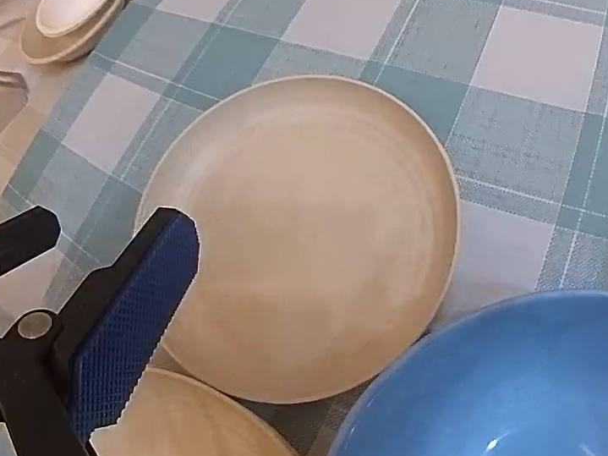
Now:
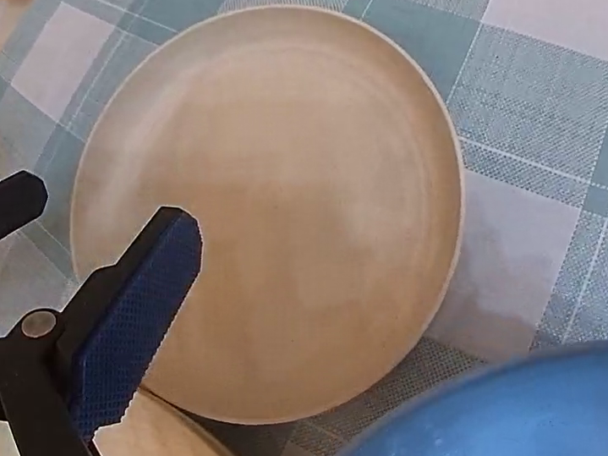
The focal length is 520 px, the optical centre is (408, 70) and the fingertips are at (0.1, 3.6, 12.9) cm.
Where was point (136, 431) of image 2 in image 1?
[185, 420]
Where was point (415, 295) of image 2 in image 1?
[418, 299]
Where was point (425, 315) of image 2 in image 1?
[427, 314]
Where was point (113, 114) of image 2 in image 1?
[165, 167]
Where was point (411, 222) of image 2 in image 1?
[416, 243]
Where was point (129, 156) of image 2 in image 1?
[179, 202]
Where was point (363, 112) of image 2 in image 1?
[377, 159]
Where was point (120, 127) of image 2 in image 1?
[171, 177]
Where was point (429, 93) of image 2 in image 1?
[431, 141]
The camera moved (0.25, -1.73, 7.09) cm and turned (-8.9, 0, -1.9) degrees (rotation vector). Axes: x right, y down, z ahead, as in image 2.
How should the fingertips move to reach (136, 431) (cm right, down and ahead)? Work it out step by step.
Match in image 1: (185, 420)
Lens distortion: too large to triangulate
Depth by eye ≈ 18.1 cm
Right of the camera ≈ -13.3 cm
Down from the camera ≈ 17.6 cm
Offset = (right, down, depth) - fingertips = (-13.3, 17.6, 18.1) - (0.1, 3.6, 12.9) = (-13.4, 14.0, 5.2) cm
Between the fingers? no
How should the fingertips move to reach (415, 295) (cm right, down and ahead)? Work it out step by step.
Match in image 1: (418, 299)
Lens distortion: noticeable, but triangulation still works here
With the camera's turn undone = (418, 299) rotated by (8.9, 0, 1.9) degrees = (412, 208)
Disparity in y = 208 - 295 = -87 px
Pixels from centre = 208 - 70 = 138 px
Depth = (focal length · move down - pixels from centre · move ahead) / disparity = (520 · (-1.73) - 138 · 7.09) / (-87) = (-899.6 - 978.42) / (-87) = -1878.02 / (-87) = 21.6 cm
Right of the camera ≈ 0.3 cm
Down from the camera ≈ 10.0 cm
Offset = (right, down, depth) - fingertips = (0.3, 10.0, 21.6) - (0.1, 3.6, 12.9) = (0.2, 6.4, 8.7) cm
Between the fingers? no
